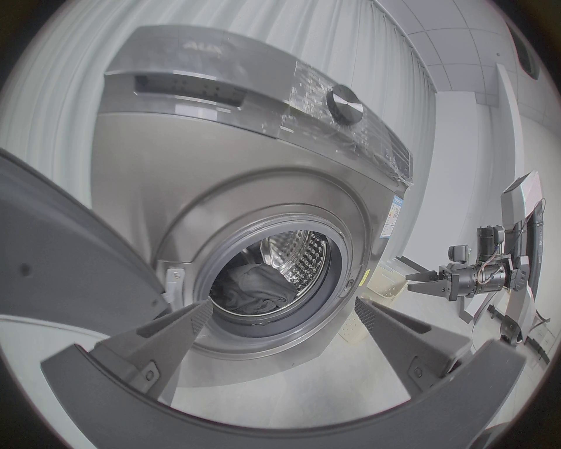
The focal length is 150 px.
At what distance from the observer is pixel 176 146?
0.121m

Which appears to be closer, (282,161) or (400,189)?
(282,161)

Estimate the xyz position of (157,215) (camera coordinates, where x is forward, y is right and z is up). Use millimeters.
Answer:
(138, -133, 9)

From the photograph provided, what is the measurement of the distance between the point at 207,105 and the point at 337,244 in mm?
283

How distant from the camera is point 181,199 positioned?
0.471 feet

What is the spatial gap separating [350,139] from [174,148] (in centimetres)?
21.6

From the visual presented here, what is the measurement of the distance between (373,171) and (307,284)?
13.34 inches

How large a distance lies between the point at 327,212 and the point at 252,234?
0.413 feet

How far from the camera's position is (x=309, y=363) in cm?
50.7

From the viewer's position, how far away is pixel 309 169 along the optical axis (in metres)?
0.188

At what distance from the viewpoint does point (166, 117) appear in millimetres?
105

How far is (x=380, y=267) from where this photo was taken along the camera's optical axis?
834 mm

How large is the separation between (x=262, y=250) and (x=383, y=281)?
0.804 metres

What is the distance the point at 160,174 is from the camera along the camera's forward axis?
124mm

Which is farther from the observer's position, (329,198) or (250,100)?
(329,198)

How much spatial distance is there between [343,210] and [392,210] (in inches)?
6.73

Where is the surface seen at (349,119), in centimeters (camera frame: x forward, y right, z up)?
(16.2, 9.0, 13.5)

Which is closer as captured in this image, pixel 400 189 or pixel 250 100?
pixel 250 100

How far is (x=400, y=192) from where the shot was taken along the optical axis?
30.0 cm

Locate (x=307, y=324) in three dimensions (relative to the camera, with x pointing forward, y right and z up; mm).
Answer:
(359, 74, -269)

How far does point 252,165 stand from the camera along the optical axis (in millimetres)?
159

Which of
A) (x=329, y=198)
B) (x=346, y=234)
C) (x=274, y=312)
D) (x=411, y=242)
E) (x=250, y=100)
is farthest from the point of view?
(x=411, y=242)

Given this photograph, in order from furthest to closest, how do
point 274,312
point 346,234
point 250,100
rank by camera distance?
1. point 274,312
2. point 346,234
3. point 250,100
